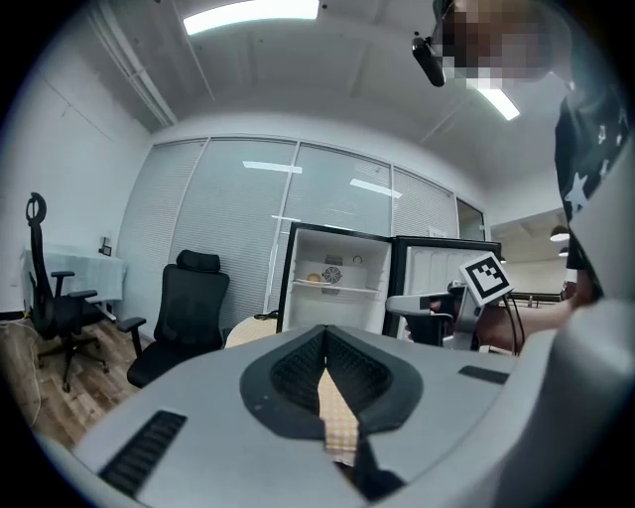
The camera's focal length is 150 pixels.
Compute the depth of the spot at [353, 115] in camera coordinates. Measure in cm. About 155.8 centimetres
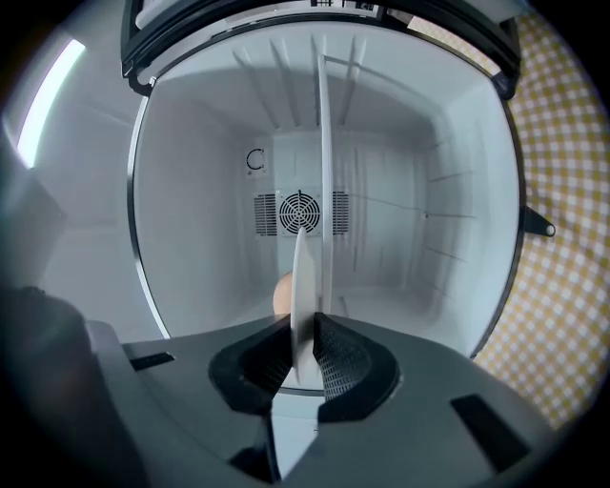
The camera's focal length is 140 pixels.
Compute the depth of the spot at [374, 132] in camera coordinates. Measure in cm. About 23.8 centimetres
